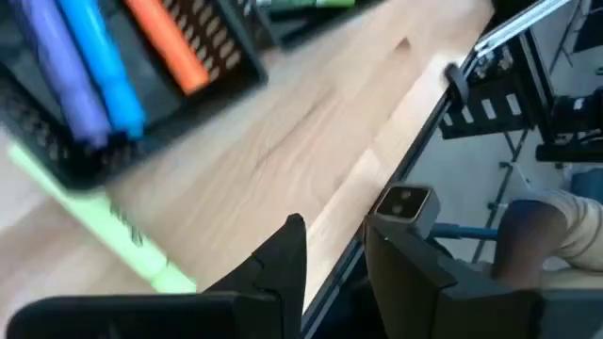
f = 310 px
Prompt: Left of the end effector or right of it, where's the green marker seen at [104, 221]?
A) right B) left
Response: B)

Prompt: Along the gripper's forward direction, how far do the fingertips have left to the green marker seen at [104, 221]?
A) 0.030 m B) 0.058 m
Response: A)

